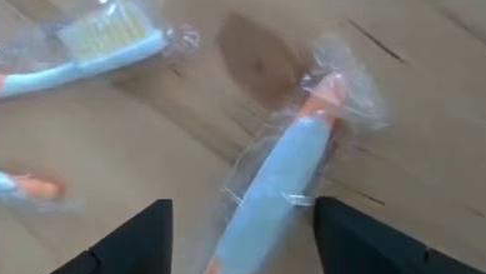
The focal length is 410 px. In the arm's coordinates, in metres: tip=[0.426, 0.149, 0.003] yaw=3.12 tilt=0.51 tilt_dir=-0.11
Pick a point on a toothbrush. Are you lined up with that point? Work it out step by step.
Toothbrush: at (264, 212)
Going straight down, the gripper lands at: (258, 205)
Error right in the image ≈ 0.002 m
Error up in the image ≈ -0.002 m
Image right, in the arm's axes = (cos(yaw), sin(yaw)) = (cos(3.12), sin(3.12)) = (-1.000, 0.022)
Image up, in the arm's axes = (-sin(yaw), cos(yaw)) = (-0.022, -1.000)
Move = error right × image right + error up × image up = 0.002 × (-1.000, 0.022) + (-0.002) × (-0.022, -1.000) = (-0.002, 0.002) m
New position = tip + move = (0.426, 0.149) + (-0.002, 0.002) = (0.424, 0.151) m
Distance to move = √((-0.002)² + 0.002²) = 0.003 m
Lined up (within 0.02 m)? 0.003 < 0.02, so yes
